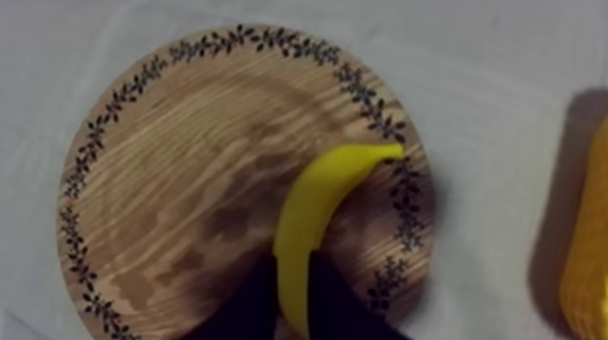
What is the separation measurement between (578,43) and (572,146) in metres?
0.106

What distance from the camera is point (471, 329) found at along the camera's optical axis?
0.856 feet

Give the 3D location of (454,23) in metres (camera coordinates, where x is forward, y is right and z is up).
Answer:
(0.321, 0.129, 0.126)

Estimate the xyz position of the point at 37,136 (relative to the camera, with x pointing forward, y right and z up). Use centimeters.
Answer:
(33.6, -25.7, 3.3)

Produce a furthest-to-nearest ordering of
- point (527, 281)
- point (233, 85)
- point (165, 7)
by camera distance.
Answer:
1. point (165, 7)
2. point (233, 85)
3. point (527, 281)

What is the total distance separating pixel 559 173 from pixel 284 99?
0.227 meters

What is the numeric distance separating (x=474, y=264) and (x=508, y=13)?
0.224 meters

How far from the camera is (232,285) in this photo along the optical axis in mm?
283

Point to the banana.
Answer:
[317,212]

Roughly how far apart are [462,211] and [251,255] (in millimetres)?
156

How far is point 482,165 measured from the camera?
289mm

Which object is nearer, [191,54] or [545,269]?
[545,269]

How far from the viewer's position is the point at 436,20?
1.060 ft

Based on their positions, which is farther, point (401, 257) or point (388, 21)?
point (388, 21)

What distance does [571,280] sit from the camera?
0.755 ft

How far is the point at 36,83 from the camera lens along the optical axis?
35.2 cm

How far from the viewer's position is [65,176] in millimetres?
312

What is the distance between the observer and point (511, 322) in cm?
25.9
